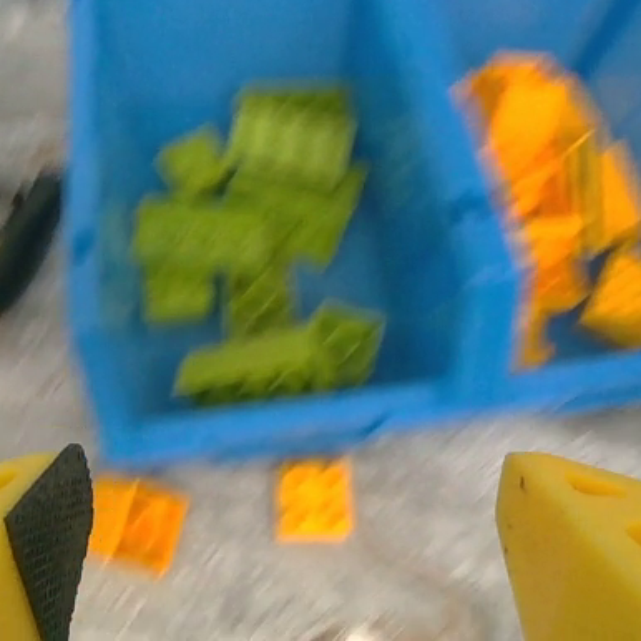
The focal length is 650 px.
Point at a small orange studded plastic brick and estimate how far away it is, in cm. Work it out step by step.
Pixel: (314, 495)
Edge pixels: (278, 500), (351, 500)
Span in the image = 351 − 278 = 73 px
True span ≈ 3.3 cm
Distance from the camera = focal length × true span ÷ span in the image = 650 × 3.3 ÷ 73 = 29.4 cm
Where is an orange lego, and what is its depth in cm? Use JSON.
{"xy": [137, 528], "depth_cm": 27.3}
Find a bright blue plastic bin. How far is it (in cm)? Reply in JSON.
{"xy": [392, 9], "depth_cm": 29.5}
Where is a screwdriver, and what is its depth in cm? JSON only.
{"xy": [0, 268], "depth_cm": 32.0}
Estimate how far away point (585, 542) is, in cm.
6.6
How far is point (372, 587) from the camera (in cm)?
28.4
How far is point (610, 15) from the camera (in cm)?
37.3
